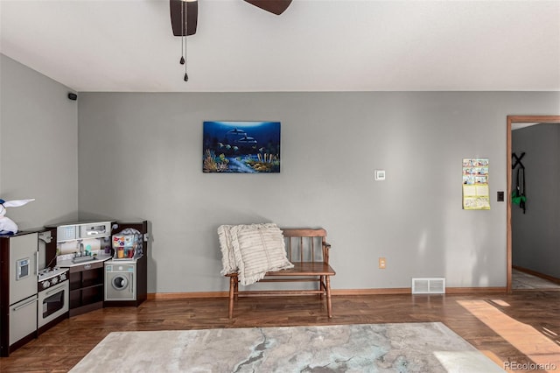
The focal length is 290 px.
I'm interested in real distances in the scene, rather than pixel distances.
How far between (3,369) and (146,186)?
2001mm

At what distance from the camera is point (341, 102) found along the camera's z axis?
3.66m

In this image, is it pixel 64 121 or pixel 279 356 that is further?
pixel 64 121

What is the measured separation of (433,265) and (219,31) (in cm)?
351

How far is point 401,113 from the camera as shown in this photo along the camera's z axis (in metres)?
3.69

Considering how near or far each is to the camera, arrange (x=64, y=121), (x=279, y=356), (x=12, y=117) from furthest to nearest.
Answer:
(x=64, y=121) > (x=12, y=117) > (x=279, y=356)

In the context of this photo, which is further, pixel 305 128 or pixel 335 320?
pixel 305 128

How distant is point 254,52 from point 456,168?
2835 millimetres

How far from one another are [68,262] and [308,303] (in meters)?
2.59

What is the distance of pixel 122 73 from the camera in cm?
306

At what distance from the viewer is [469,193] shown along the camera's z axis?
3.68 metres

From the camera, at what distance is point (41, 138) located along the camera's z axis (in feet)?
9.95

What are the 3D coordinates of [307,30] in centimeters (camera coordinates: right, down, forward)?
(21, -119, 224)

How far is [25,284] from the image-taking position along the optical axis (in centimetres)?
248

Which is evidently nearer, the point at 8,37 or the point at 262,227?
the point at 8,37

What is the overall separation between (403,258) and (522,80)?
244 centimetres

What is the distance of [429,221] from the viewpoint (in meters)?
3.68

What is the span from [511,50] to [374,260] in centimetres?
251

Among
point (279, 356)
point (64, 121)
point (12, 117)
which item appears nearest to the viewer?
point (279, 356)

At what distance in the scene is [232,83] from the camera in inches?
132

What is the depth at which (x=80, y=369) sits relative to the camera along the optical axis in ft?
7.01

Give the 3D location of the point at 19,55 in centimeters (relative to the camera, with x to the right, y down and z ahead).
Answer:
(-233, -117, 264)

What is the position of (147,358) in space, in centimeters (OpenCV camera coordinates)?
(-102, 132, 226)
